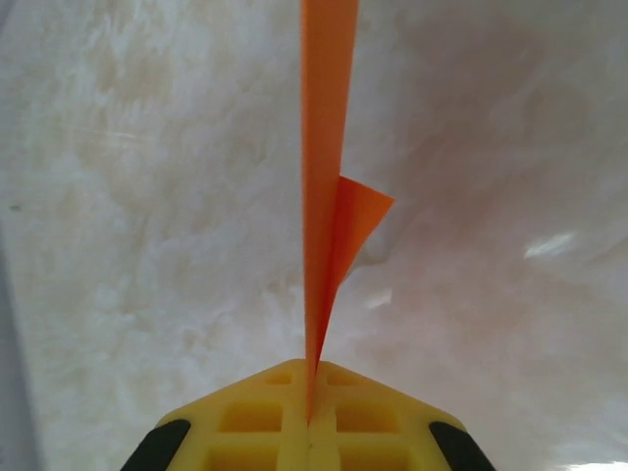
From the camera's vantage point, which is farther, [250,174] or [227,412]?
[250,174]

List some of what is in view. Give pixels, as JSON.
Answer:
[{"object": "orange paper", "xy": [329, 147]}]

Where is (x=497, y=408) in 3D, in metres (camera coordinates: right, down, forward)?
(0.079, 0.071, 0.160)

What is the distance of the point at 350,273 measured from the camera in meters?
0.198

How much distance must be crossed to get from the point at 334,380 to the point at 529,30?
149mm

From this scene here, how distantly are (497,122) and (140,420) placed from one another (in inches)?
13.70

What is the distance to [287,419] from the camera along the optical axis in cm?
6.6

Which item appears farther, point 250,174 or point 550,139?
point 250,174

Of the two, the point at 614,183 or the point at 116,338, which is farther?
the point at 116,338

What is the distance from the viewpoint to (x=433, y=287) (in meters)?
0.174

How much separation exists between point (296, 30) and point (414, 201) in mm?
116

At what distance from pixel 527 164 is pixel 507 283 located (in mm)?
47

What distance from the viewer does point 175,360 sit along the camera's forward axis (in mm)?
296

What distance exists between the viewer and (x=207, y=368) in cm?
27.2

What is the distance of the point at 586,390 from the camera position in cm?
14.1

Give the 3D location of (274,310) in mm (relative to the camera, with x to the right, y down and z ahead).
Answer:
(-20, 43, 231)

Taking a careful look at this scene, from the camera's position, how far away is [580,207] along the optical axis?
139 mm

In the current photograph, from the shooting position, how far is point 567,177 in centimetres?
14.1
